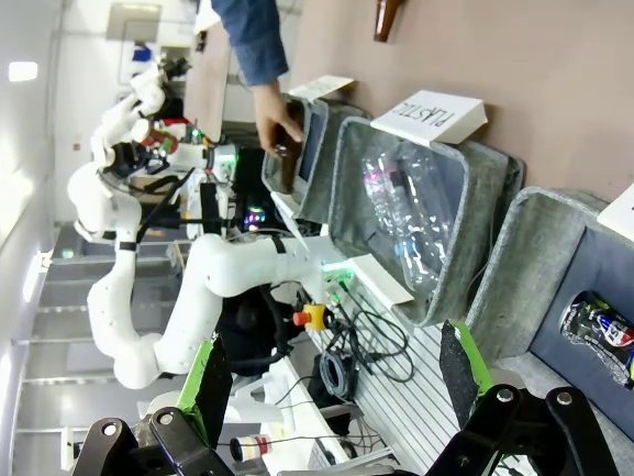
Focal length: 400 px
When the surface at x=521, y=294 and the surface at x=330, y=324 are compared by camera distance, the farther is the surface at x=330, y=324.
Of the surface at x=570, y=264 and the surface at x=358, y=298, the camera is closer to the surface at x=570, y=264.
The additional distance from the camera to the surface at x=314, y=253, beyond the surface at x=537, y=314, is 612 mm.
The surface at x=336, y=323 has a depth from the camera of 1012 mm.
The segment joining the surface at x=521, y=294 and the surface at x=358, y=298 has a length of 597 mm.
